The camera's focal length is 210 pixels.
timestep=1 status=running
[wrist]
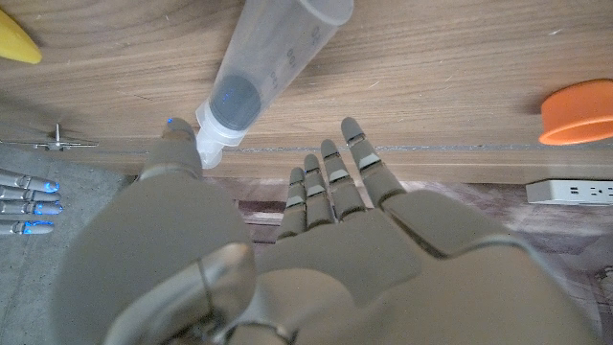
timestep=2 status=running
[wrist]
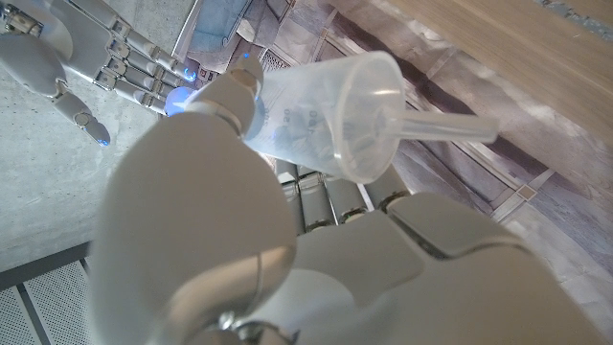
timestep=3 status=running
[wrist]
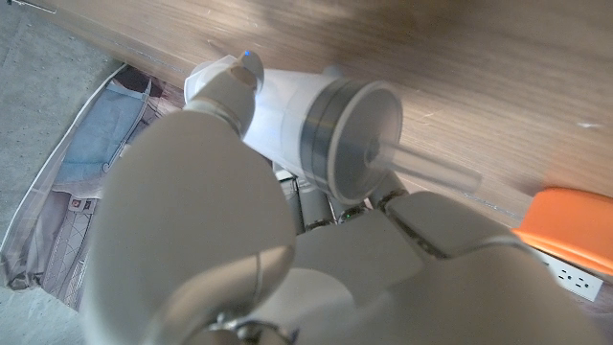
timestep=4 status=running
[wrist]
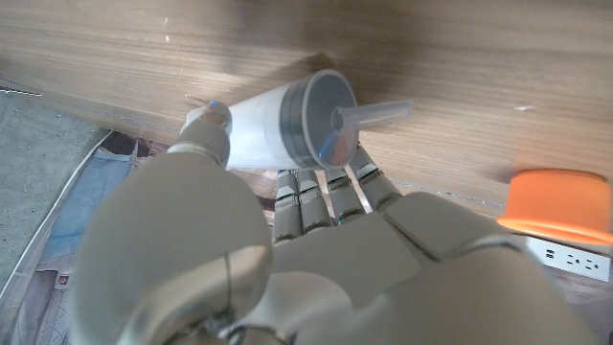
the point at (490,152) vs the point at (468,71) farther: The point at (490,152).
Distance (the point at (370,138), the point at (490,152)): 8.7 centimetres.
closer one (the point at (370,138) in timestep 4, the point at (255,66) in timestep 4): The point at (255,66) in timestep 4.
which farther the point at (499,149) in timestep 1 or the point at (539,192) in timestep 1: The point at (539,192) in timestep 1.
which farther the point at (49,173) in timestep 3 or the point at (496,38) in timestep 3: The point at (49,173) in timestep 3.
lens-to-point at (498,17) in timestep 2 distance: 29.6 centimetres.
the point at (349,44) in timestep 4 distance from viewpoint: 9.7 centimetres.
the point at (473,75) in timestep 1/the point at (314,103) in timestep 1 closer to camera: The point at (473,75) in timestep 1.
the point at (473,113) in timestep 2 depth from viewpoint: 46.9 centimetres.
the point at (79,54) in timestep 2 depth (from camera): 25.1 centimetres.
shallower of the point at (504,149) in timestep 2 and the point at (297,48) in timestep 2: The point at (504,149) in timestep 2.
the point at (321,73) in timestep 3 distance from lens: 15.7 centimetres.
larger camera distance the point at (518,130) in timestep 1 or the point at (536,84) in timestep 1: The point at (518,130) in timestep 1.
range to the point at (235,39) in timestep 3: 17.1 centimetres.
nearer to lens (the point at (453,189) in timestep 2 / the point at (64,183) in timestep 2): The point at (453,189) in timestep 2.
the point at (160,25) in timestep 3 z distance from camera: 22.1 centimetres.
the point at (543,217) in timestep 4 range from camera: 14.2 centimetres.
